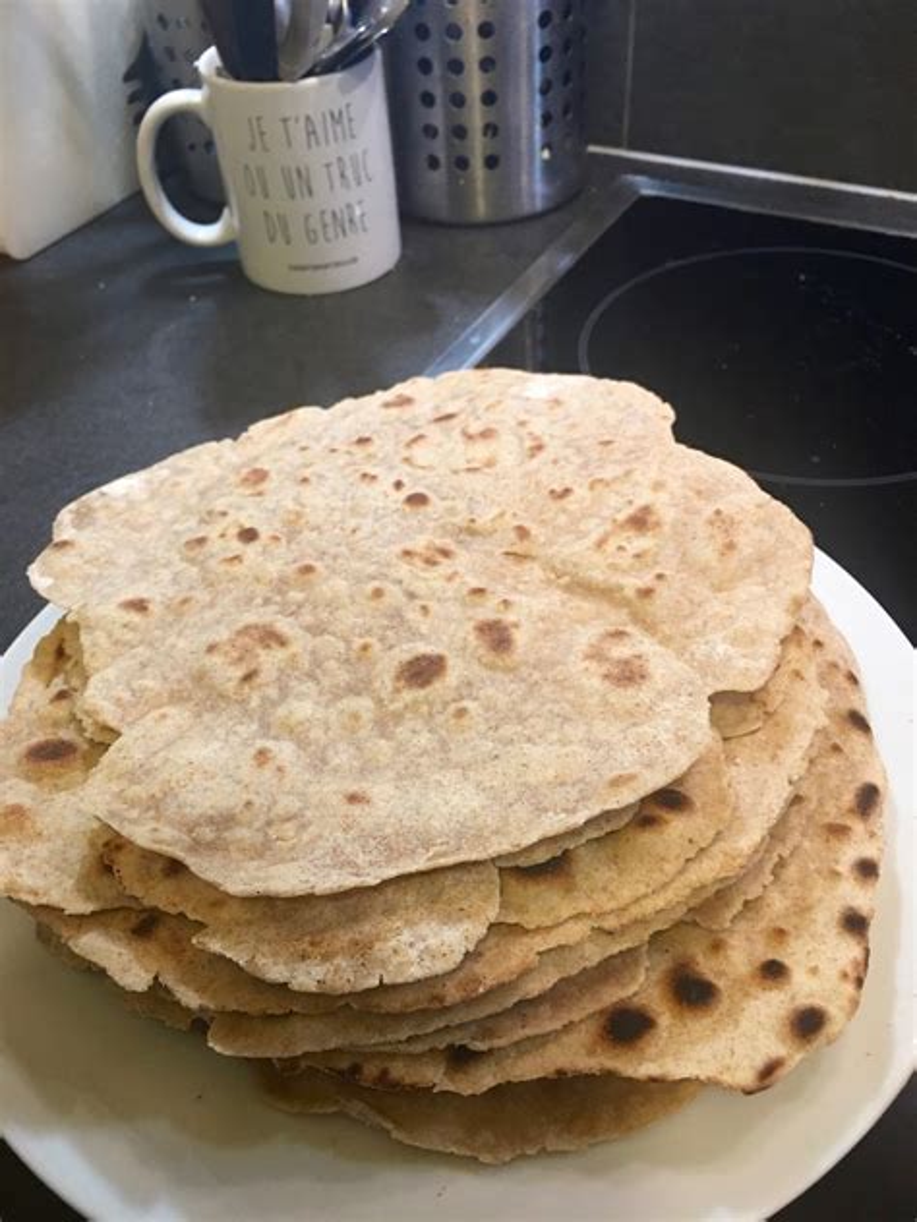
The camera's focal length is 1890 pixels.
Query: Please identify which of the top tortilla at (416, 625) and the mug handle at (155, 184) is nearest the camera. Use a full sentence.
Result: Between the top tortilla at (416, 625) and the mug handle at (155, 184), the lens is nearest to the top tortilla.
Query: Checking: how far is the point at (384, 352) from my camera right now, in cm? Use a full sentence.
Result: From the lens, the point at (384, 352) is about 80.2 centimetres away.
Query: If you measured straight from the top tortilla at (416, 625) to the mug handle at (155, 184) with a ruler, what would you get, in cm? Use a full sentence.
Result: Measured in 3D, the distance from the top tortilla at (416, 625) to the mug handle at (155, 184) is 33.7 centimetres.
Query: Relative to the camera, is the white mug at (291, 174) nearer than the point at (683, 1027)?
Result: no
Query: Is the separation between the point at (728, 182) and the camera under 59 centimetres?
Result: no
